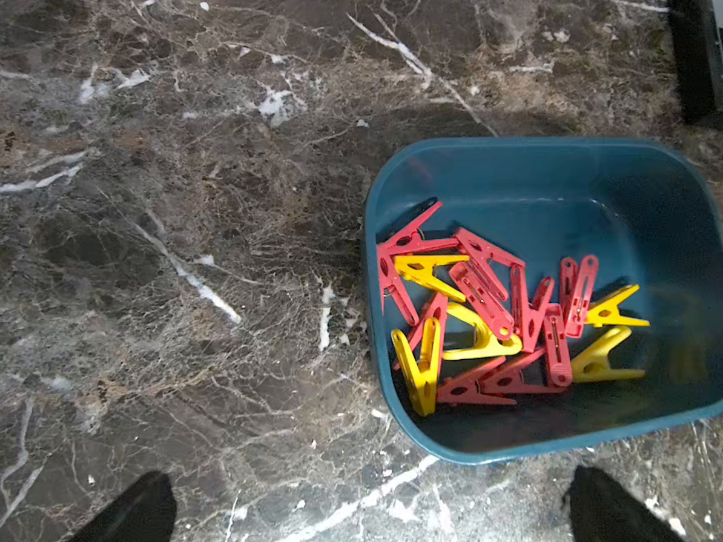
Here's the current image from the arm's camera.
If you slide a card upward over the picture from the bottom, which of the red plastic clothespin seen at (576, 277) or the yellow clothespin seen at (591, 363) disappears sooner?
the yellow clothespin

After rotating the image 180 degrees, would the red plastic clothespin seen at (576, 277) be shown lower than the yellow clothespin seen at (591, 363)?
yes

